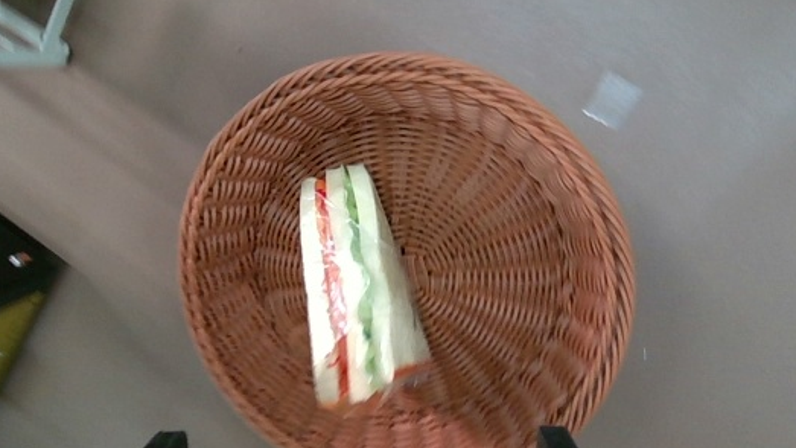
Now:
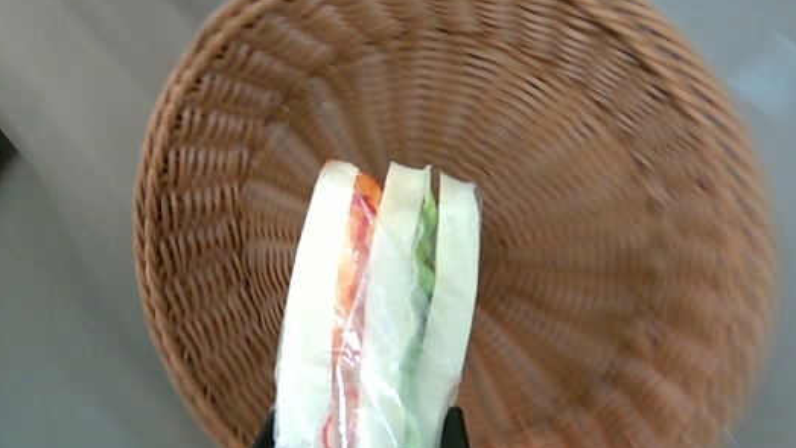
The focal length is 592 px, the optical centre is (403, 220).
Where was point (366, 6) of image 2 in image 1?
[320, 112]
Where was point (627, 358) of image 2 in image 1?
[561, 318]
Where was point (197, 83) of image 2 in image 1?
[209, 191]
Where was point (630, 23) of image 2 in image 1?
[496, 98]
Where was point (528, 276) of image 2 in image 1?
[477, 274]
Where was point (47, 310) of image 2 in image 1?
[116, 381]
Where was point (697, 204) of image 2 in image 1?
[574, 203]
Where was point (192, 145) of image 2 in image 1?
[213, 234]
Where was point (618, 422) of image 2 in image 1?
[561, 363]
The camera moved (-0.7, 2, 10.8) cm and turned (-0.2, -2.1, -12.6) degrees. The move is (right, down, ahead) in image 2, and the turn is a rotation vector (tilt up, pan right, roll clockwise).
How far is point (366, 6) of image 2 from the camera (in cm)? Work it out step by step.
Same point in image 1: (320, 112)
Lens distortion: small
With the camera's turn undone = (320, 112) rotated by (0.2, 2.1, 12.6) degrees = (367, 97)
Shift in y = 97 − 6 = 91 px
Pixels from centre = 97 − 220 = -123 px
Depth = (focal length × move down − pixels from centre × move ahead) ÷ shift = (592 × 2 − (-123) × 10.8) ÷ 91 = (1184 − (-1328.4)) ÷ 91 = 2512.4 ÷ 91 = 27.6 cm
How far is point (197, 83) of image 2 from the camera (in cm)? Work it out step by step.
Same point in image 1: (209, 191)
Lens distortion: small
With the camera's turn undone = (209, 191) rotated by (0.2, 2.1, 12.6) degrees = (244, 150)
Shift in y = 150 − 83 = 67 px
Pixels from centre = 150 − 220 = -70 px
Depth = (focal length × move down − pixels from centre × move ahead) ÷ shift = (592 × 2 − (-70) × 10.8) ÷ 67 = (1184 − (-756)) ÷ 67 = 1940 ÷ 67 = 29.0 cm
